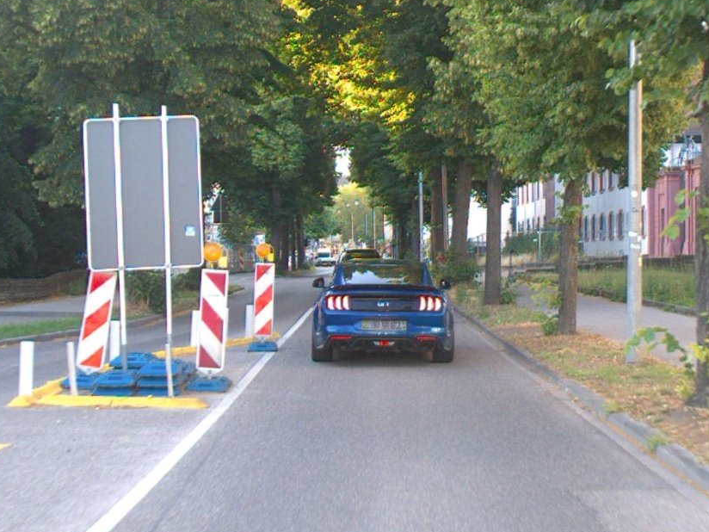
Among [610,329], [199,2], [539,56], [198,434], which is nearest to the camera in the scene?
[198,434]

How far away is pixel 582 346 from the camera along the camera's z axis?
64.2 feet

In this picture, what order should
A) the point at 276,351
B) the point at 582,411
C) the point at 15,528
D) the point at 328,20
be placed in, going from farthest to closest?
the point at 328,20 → the point at 276,351 → the point at 582,411 → the point at 15,528

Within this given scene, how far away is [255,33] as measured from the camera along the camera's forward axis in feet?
108

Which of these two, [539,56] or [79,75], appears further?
[79,75]

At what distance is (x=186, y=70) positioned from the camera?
3197 centimetres

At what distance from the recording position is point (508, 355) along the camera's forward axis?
19.7m

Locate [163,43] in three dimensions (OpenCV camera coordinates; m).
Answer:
(-4.31, -4.80, 31.65)

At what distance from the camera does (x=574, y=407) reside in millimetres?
13335

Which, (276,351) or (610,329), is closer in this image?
(276,351)

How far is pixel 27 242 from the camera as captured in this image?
45.0m

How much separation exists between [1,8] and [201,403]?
19.5 m

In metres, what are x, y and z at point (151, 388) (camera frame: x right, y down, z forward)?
(-2.12, 1.22, 14.65)

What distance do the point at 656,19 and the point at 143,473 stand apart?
5.38m

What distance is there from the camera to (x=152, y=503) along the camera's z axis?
848cm

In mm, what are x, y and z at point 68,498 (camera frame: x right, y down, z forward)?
(-1755, 1361, 8677)

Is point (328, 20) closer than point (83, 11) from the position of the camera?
No

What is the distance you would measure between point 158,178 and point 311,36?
34481 millimetres

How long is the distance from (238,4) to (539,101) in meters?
13.7

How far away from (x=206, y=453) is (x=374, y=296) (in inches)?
289

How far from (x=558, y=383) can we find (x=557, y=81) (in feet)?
20.5

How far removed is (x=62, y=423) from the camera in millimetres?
12303

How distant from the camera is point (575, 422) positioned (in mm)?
12291
